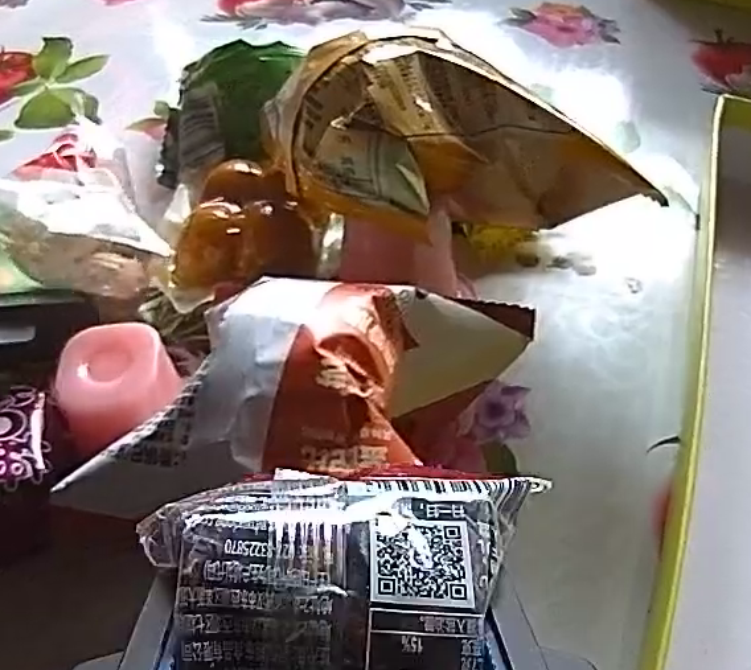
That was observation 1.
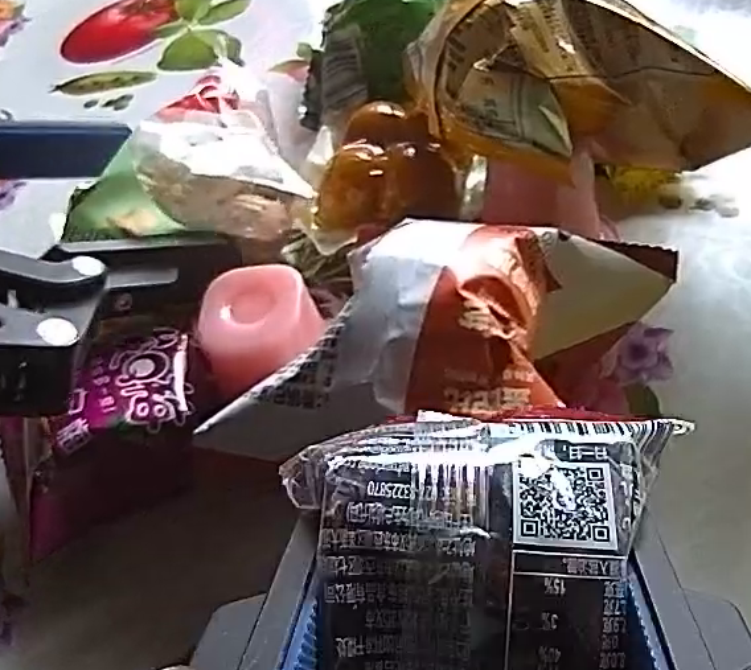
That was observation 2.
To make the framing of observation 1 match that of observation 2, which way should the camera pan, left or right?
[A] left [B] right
[A] left

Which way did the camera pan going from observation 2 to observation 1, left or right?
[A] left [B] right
[B] right

